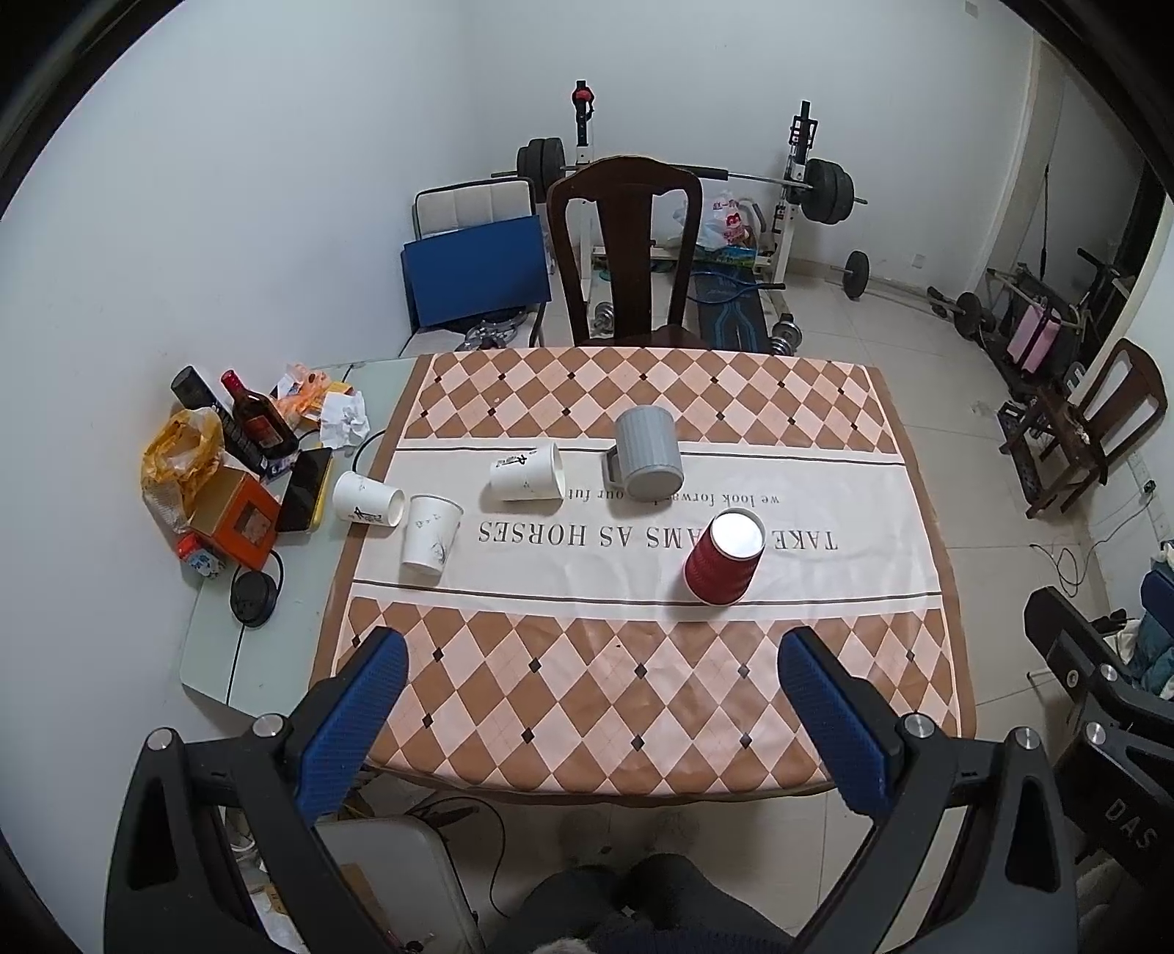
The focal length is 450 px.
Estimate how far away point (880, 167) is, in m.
1.493
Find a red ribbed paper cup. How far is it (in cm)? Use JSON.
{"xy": [723, 561], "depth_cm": 43.3}
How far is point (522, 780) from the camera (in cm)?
40.1
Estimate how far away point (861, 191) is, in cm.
164.9
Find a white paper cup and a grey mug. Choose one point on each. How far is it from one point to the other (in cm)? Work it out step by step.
White paper cup: pixel (434, 518), depth ≈ 51.5 cm
Grey mug: pixel (642, 465), depth ≈ 52.7 cm
Difference across the image ≈ 25.5 cm
Depth difference = 52.7 - 51.5 = 1.2 cm
Straight-line distance = sqrt(difference across the image^2 + depth difference^2) = sqrt(25.5^2 + 1.2^2) = 25.5 cm
